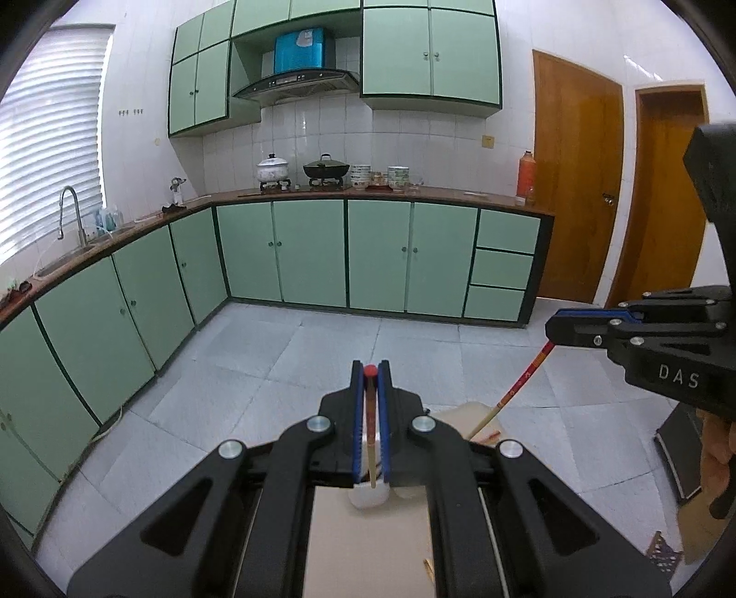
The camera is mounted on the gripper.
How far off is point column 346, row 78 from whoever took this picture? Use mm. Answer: 1288 mm
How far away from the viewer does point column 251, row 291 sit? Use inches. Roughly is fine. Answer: 76 in
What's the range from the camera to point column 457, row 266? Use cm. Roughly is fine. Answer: 158 cm
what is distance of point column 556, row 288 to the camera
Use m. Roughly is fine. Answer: 2.07 m
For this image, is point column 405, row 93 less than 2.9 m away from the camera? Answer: Yes
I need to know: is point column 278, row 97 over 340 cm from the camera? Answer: No
